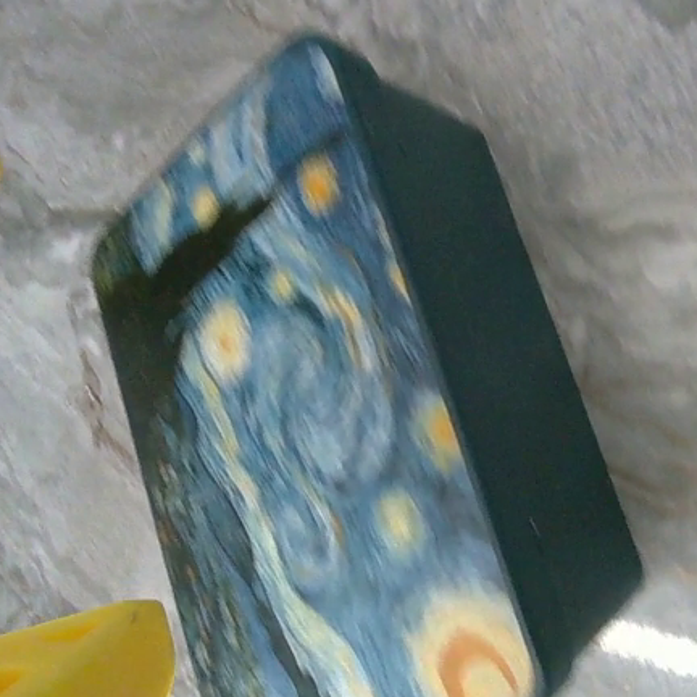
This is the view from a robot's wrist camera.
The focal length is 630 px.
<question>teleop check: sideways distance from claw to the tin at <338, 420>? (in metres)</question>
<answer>left: 0.025</answer>
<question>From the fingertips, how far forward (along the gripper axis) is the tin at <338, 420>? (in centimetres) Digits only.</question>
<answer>6.8</answer>
